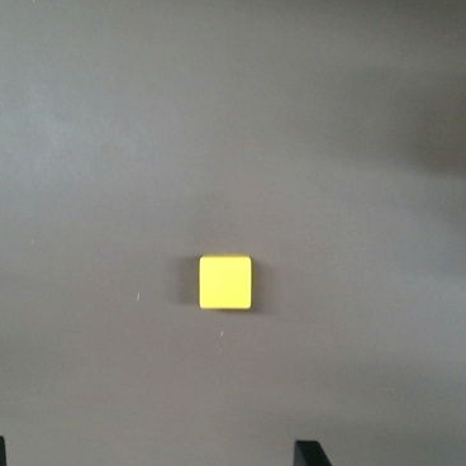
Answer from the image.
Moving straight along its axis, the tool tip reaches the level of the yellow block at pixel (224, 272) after 31.6 centimeters.
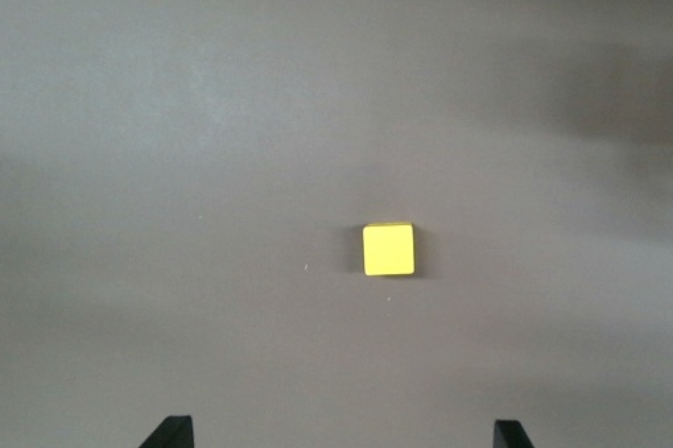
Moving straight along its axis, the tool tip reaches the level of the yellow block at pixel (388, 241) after 35.9 centimeters.
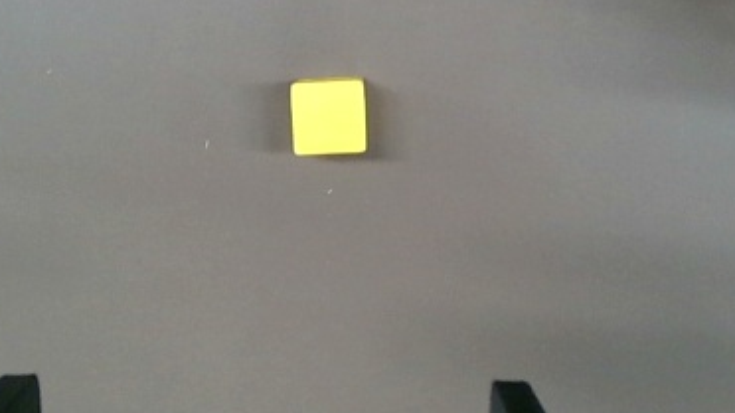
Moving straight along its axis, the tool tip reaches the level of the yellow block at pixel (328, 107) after 36.4 centimeters.
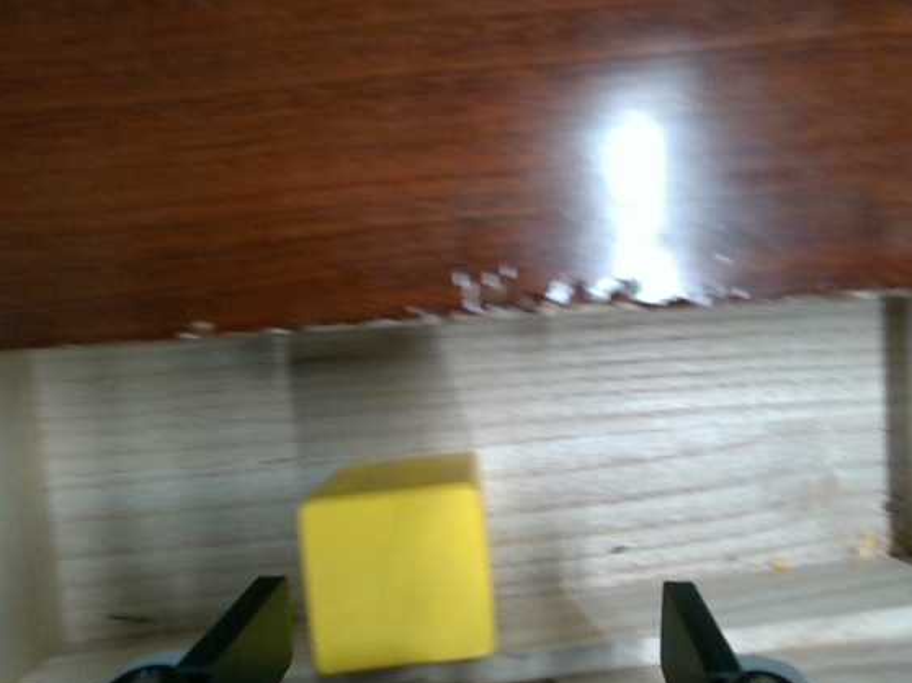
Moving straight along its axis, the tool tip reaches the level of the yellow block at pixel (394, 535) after 1.1 centimeters.
